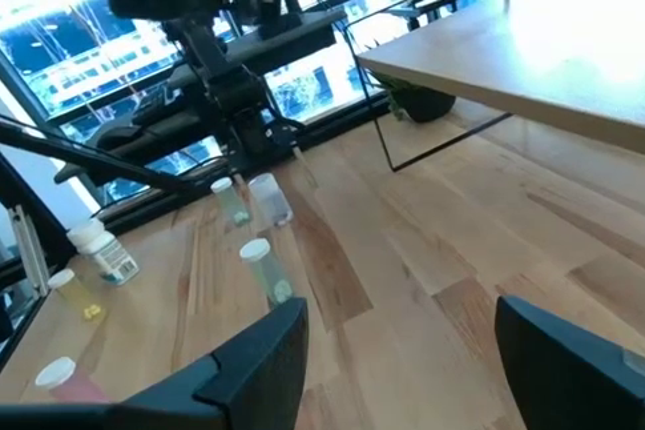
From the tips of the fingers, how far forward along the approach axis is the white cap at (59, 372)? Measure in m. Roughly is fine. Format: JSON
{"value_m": 0.17}
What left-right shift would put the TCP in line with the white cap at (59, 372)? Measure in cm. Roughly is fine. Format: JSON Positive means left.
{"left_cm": 25}
